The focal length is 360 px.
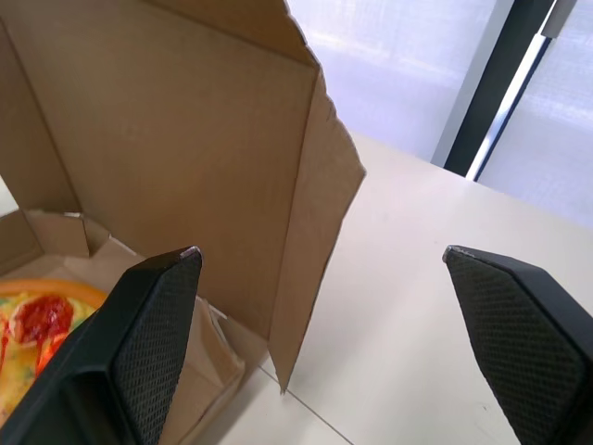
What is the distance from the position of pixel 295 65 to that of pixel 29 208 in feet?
0.828

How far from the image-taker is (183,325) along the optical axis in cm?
8.7

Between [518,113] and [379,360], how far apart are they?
0.553 metres

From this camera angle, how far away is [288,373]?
7.89 inches

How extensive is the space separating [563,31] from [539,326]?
645mm

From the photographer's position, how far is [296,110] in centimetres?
12.0

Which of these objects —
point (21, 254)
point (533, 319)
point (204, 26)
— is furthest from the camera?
point (21, 254)

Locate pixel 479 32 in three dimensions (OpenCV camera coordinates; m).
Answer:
(0.290, -0.307, 0.571)

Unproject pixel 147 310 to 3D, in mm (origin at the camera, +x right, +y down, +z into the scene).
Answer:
(-27, 15, 65)

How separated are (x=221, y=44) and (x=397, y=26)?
626 millimetres

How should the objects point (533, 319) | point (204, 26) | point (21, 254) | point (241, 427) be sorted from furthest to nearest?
point (21, 254)
point (241, 427)
point (204, 26)
point (533, 319)

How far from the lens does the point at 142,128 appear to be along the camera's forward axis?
0.588ft

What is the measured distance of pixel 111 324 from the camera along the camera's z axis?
6.2 cm

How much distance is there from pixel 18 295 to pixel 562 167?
743mm

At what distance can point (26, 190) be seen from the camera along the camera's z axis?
26.0 cm

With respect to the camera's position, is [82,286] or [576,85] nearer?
[82,286]

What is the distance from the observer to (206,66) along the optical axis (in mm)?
134

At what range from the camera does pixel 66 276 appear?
0.267 m

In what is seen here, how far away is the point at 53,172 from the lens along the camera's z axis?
267 millimetres

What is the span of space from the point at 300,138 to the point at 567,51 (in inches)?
23.92

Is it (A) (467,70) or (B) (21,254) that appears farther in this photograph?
(A) (467,70)

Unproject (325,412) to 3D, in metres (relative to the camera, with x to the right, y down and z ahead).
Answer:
(0.017, 0.113, 0.218)

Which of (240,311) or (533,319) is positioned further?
(240,311)
